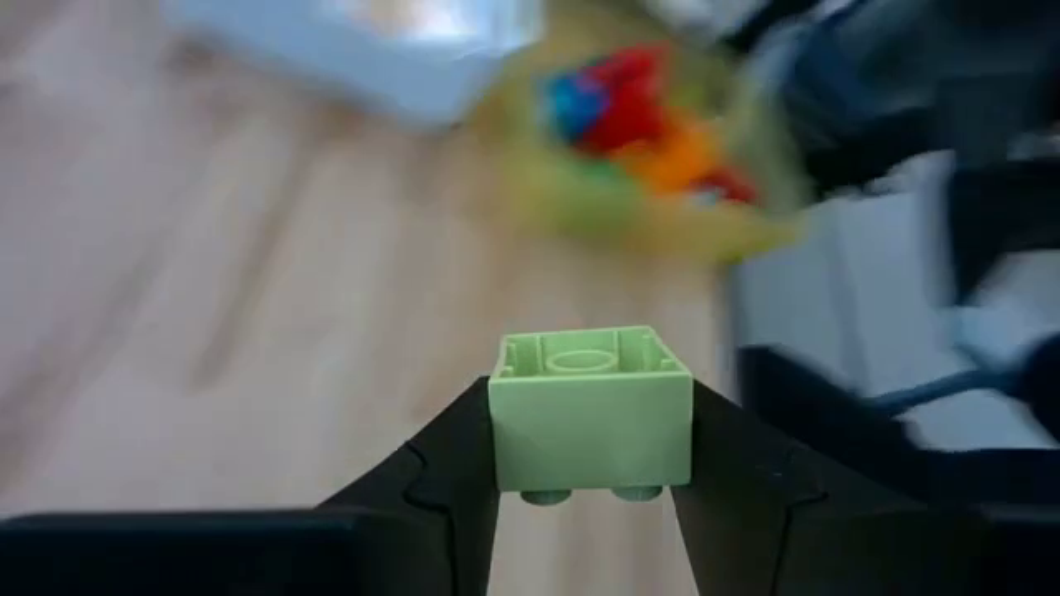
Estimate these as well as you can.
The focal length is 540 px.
What's the grasp width for the green block? Answer in cm. No need to be exact.
3 cm
If I'm looking through this camera, how far away is the green block? Answer in cm. No need to be exact.
8 cm
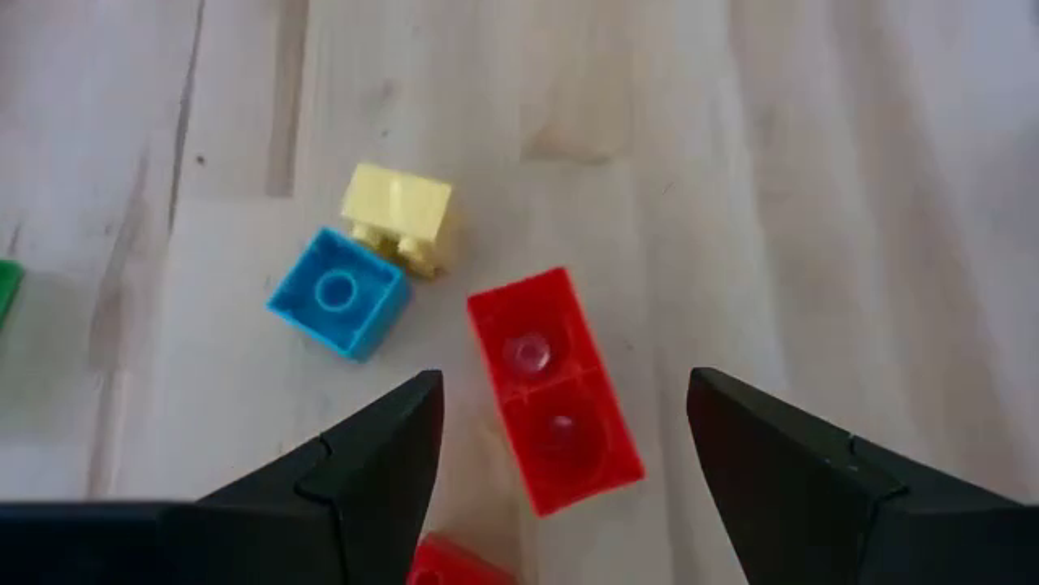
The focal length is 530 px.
What's the grasp width for the yellow block @ (x=400, y=207)? Answer in cm. No need to be exact.
3 cm
If I'm looking through this camera, how far away is the blue block @ (x=338, y=293)? Answer in cm. No need to be exact.
17 cm
